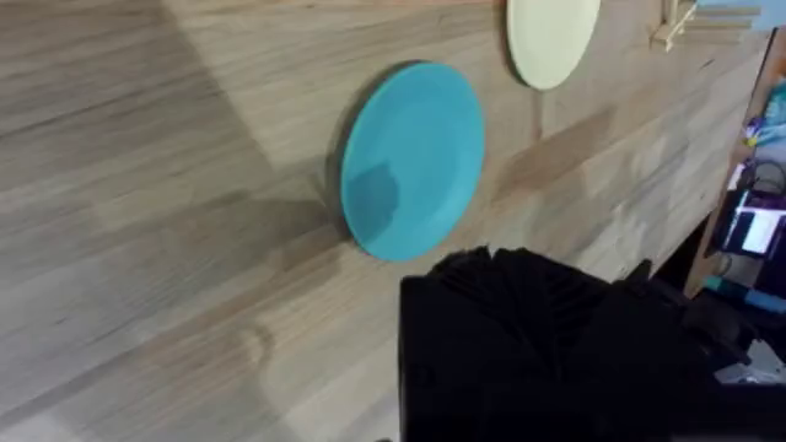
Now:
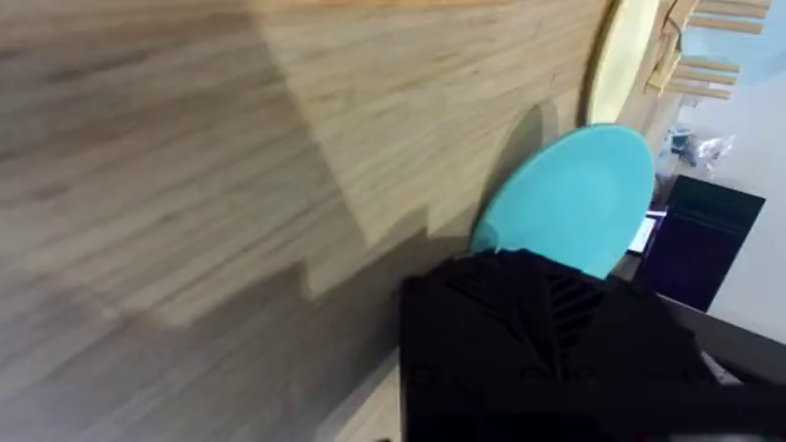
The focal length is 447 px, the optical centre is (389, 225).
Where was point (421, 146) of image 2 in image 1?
[258, 61]
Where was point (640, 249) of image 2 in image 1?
[761, 250]
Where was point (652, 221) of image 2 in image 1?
[778, 216]
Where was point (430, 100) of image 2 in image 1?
[256, 24]
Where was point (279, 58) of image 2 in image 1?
out of view
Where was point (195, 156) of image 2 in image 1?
[31, 40]
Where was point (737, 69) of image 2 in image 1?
[758, 12]
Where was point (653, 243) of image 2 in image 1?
[777, 244]
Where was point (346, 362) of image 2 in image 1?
[224, 229]
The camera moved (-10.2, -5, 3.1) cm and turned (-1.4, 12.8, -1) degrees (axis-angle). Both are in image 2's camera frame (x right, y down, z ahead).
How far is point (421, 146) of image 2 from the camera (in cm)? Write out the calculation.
In image 1: (258, 61)
Lens distortion: small
With the camera's turn undone = (258, 61) rotated by (1.4, -12.8, 1) degrees = (141, 28)
Parallax in x = 141 − 421 = -280 px
Pixels from centre = 141 − 389 = -248 px
Depth = (focal length × move right − pixels from centre × move ahead) ÷ parallax = (447 × (-10.2) − (-248) × 3.1) ÷ (-280) = (-4559.4 − (-768.8)) ÷ (-280) = -3790.6 ÷ (-280) = 13.5 cm
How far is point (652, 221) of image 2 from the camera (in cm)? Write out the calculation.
In image 1: (778, 216)
Lens distortion: small
With the camera's turn undone = (778, 216) rotated by (1.4, -12.8, 1) degrees = (629, 212)
Parallax in x = 629 − 652 = -23 px
Pixels from centre = 629 − 389 = 240 px
Depth = (focal length × move right − pixels from centre × move ahead) ÷ parallax = (447 × (-10.2) − 240 × 3.1) ÷ (-23) = (-4559.4 − 744) ÷ (-23) = -5303.4 ÷ (-23) = 230.6 cm
